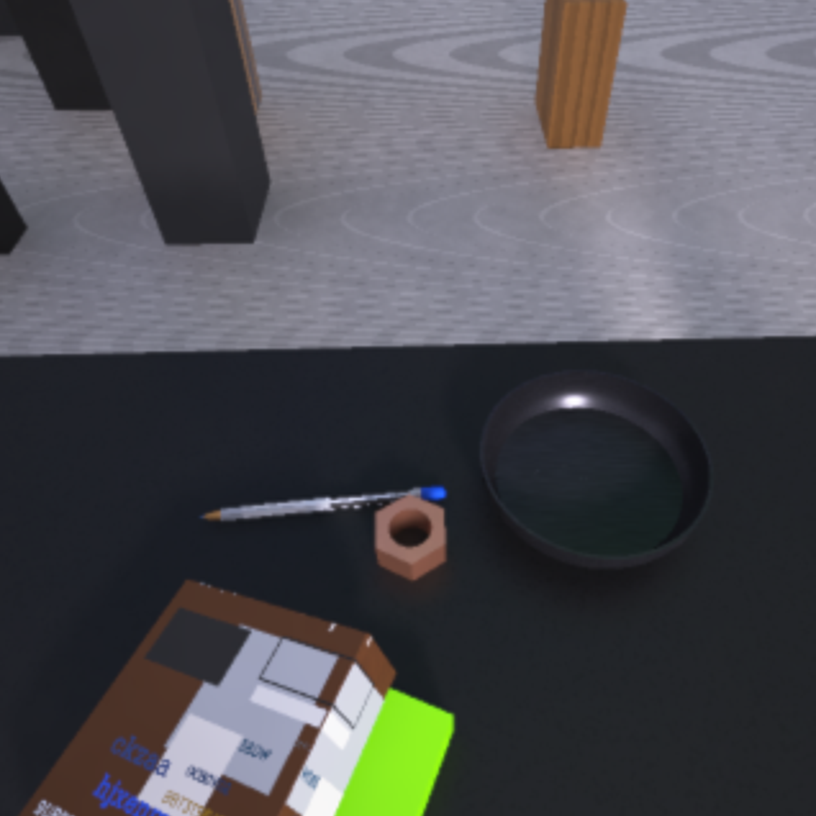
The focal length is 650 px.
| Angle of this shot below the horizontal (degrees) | 50 |
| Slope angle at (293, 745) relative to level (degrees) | 15 |
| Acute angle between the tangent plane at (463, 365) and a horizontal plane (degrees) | 0 |
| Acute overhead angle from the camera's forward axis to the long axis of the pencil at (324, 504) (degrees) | 89 |
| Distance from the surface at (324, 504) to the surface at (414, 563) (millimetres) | 73 |
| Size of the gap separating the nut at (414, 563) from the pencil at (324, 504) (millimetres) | 6 |
